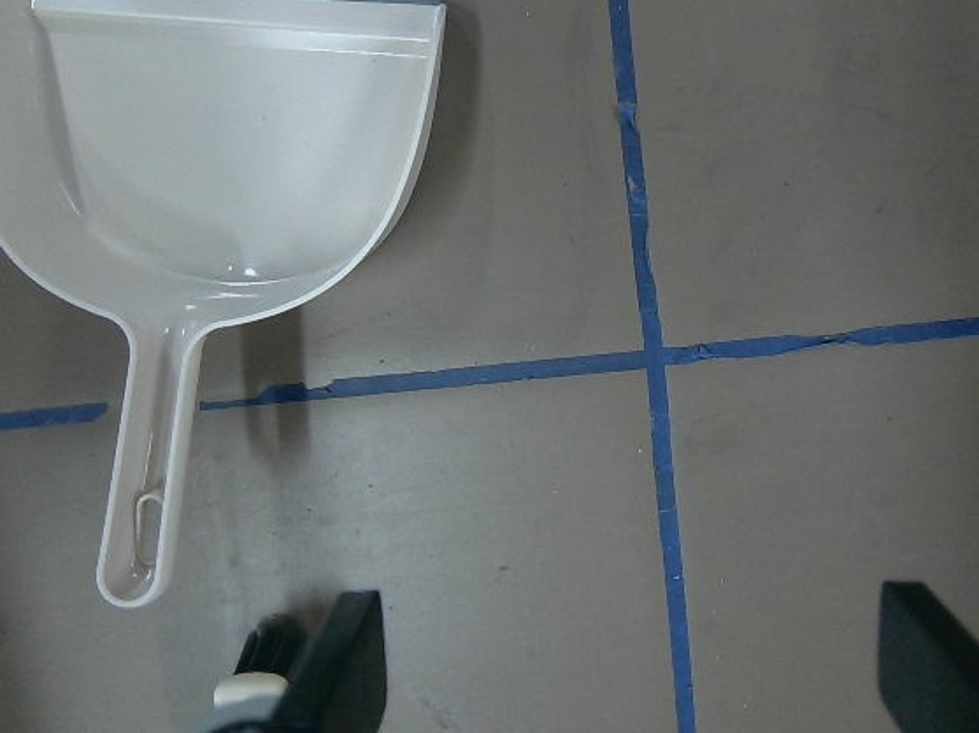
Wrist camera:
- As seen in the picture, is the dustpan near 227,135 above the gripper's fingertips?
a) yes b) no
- a
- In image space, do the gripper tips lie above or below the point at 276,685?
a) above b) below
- a
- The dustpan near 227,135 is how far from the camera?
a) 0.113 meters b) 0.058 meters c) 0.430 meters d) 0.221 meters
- c
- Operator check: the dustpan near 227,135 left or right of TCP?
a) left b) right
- a
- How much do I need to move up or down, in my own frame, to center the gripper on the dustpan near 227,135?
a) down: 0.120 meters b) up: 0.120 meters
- b
